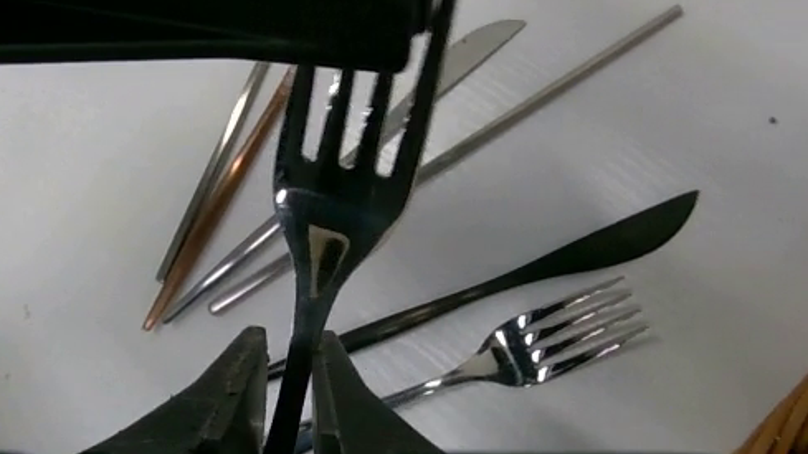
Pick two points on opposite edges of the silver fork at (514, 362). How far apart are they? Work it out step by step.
True size: about 2.5 cm
Edges: (500, 326), (525, 387)
Size in pixels = sqrt((525 - 500)^2 + (387 - 326)^2) = 66 px
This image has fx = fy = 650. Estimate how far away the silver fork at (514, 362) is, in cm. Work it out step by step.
Depth = focal length * true size / size in pixels = 650 * 2.5 / 66 = 24.6 cm
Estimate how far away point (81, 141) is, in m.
0.376
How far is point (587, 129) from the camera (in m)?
0.250
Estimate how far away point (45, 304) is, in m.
0.372
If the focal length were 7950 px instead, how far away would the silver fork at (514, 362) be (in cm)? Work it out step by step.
Depth = focal length * true size / size in pixels = 7950 * 2.5 / 66 = 301.1 cm
